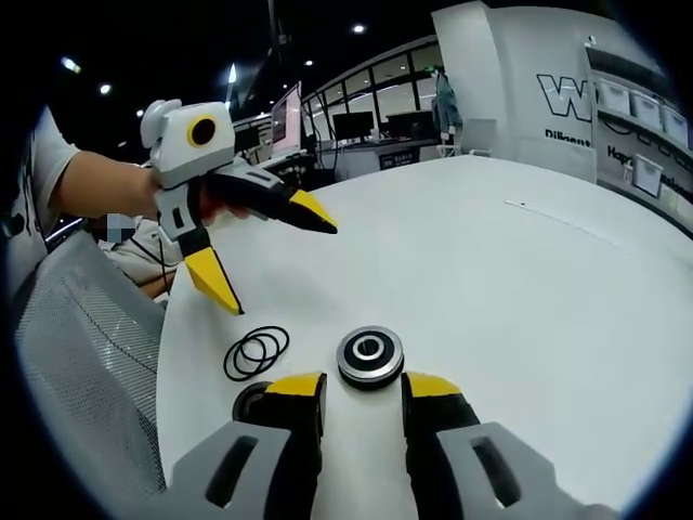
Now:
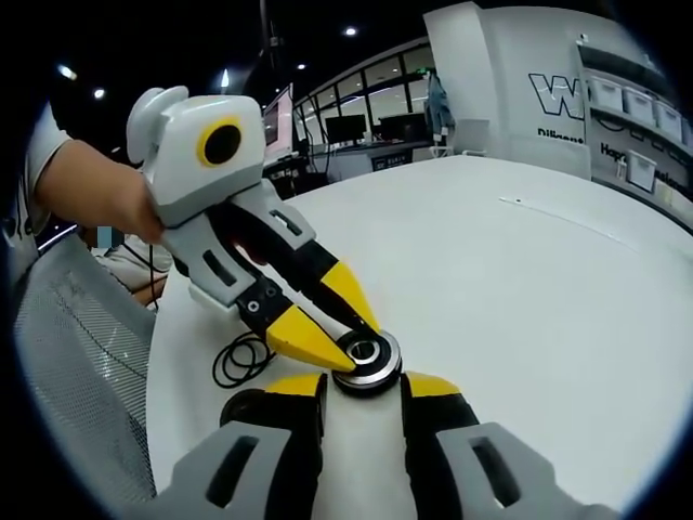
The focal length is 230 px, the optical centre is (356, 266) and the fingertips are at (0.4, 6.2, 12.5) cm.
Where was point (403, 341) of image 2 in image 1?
[406, 340]
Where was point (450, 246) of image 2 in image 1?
[454, 248]
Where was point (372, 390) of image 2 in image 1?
[376, 384]
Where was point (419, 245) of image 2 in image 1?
[423, 246]
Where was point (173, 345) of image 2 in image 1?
[184, 338]
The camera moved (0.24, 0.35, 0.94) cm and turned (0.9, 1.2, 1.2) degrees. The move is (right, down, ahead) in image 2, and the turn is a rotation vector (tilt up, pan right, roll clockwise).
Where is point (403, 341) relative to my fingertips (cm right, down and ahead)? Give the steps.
In image 1: (406, 340)
Lens distortion: small
Corrected for the turn = (406, 340) rotated by (-0.9, -1.2, -1.2) degrees = (403, 343)
Disparity in y = 343 - 341 = 2 px, too small to triangulate
Estimated depth ~ 14.8 cm
Right of the camera ~ 3.2 cm
Down from the camera ~ 5.1 cm
From the fingertips = (right, down, depth) - fingertips = (3.2, 5.1, 14.8) - (0.4, 6.2, 12.5) = (2.8, -1.1, 2.3) cm
Would closing now pinch that exact spot? no
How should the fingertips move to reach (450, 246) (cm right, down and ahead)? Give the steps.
In image 1: (454, 248)
Lens distortion: small
Corrected for the turn = (454, 248) rotated by (-0.9, -1.2, -1.2) degrees = (448, 250)
Disparity in y = 250 - 246 = 4 px, too small to triangulate
Estimated depth ~ 24.1 cm
Right of the camera ~ 10.5 cm
Down from the camera ~ -2.3 cm
From the fingertips = (right, down, depth) - fingertips = (10.5, -2.3, 24.1) - (0.4, 6.2, 12.5) = (10.1, -8.5, 11.6) cm
Would closing now pinch that exact spot? no
